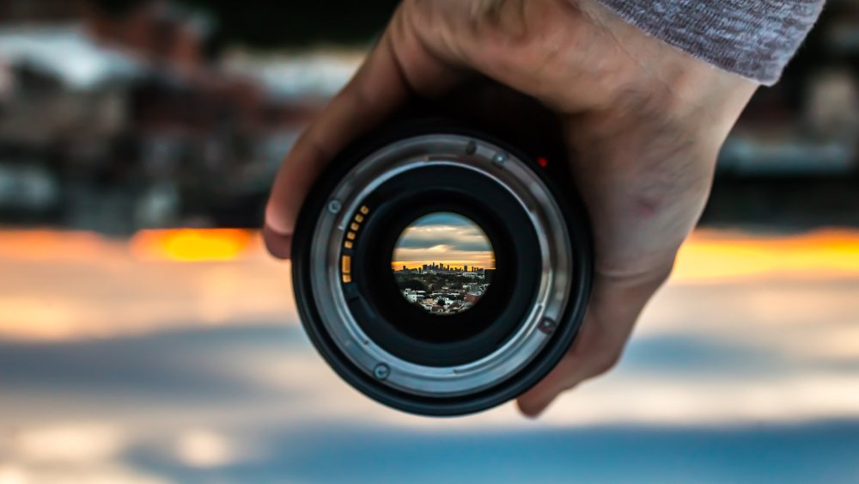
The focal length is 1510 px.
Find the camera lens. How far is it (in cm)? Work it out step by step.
Location: (441, 268)
Edges: (295, 245), (588, 289)
Span in the image = √((588 − 295)² + (289 − 245)²) = 296 px
True span ≈ 7.5 cm
Distance = focal length × true span ÷ span in the image = 1510 × 7.5 ÷ 296 = 38.3 cm
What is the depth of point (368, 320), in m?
0.39
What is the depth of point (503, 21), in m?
0.36
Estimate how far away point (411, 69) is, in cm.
39.9
